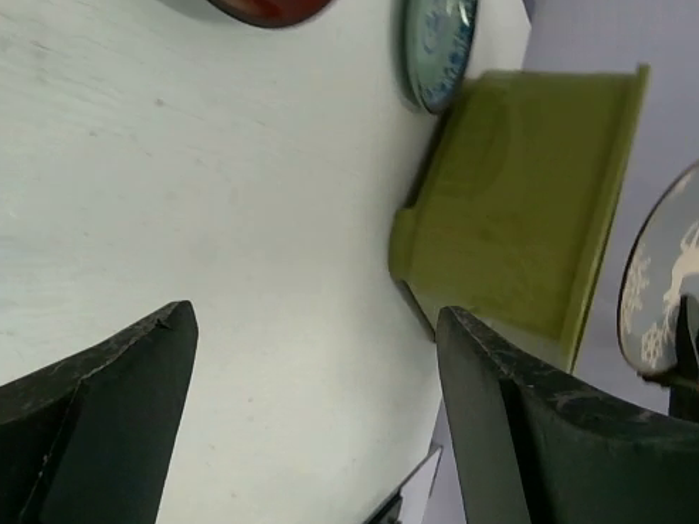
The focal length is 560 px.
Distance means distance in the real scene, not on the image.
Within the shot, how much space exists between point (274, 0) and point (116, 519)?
227 millimetres

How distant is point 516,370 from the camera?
9.7 cm

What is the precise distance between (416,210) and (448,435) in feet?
1.811

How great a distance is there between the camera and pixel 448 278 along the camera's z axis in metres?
0.478

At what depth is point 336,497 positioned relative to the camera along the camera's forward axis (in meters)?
0.537

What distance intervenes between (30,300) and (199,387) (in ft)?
0.399

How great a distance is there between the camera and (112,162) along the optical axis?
0.699 feet

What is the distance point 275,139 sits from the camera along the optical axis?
1.007 feet

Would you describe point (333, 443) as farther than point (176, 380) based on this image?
Yes

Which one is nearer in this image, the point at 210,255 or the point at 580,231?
the point at 210,255

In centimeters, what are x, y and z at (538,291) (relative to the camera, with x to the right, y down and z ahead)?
(14.5, 2.2, 43.3)

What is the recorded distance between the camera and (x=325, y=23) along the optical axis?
0.322 metres

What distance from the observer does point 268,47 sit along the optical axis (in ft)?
0.920

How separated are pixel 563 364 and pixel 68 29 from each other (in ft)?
1.408

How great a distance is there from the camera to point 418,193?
0.538 meters

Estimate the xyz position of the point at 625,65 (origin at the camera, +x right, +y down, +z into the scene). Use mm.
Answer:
(397, -282, 801)

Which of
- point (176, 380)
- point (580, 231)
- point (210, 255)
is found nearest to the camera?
point (176, 380)

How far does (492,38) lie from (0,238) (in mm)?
592

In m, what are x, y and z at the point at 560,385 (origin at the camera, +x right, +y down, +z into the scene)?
(0.034, 0.020, 0.091)

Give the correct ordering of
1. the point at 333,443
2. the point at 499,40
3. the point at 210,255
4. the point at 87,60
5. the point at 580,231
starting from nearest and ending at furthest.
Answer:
the point at 87,60, the point at 210,255, the point at 580,231, the point at 333,443, the point at 499,40

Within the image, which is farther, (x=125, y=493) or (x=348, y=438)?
(x=348, y=438)

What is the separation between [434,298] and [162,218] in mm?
315

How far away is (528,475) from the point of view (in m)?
0.080
